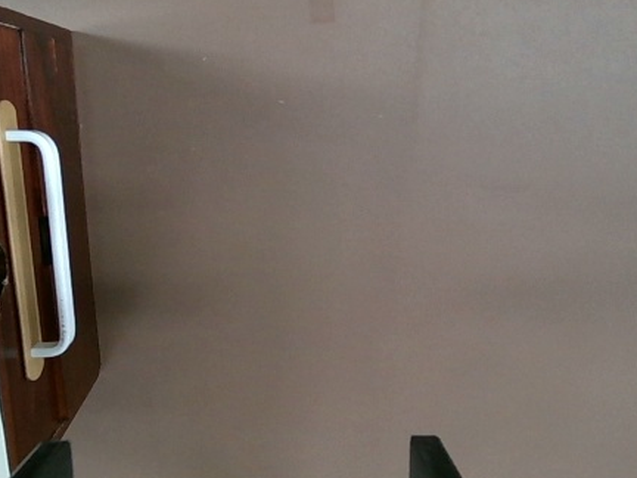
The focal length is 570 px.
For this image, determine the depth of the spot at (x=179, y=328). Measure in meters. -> about 0.589 m
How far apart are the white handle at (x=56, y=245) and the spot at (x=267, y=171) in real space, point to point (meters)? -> about 0.218 m
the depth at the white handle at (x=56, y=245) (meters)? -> about 0.403 m
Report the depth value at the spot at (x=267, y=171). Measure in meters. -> about 0.554 m
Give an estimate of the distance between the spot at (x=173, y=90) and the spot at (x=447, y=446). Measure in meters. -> about 0.480 m
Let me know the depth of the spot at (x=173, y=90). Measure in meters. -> about 0.527 m
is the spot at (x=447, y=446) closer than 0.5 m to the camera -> no
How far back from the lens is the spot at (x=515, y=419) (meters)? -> about 0.647 m
